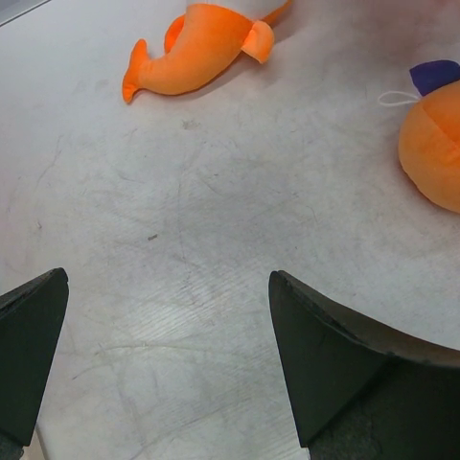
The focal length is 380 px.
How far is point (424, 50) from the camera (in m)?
0.391
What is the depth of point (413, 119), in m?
0.308
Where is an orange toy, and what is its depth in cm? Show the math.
Pixel: (445, 138)
Edge pixels: (444, 61), (444, 207)
Span in the image = 207 − 61 = 146 px
Physical span ≈ 11.8 cm
Distance from the camera = focal length × physical span / span in the image = 380 × 11.8 / 146 = 30.7 cm
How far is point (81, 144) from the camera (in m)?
0.418
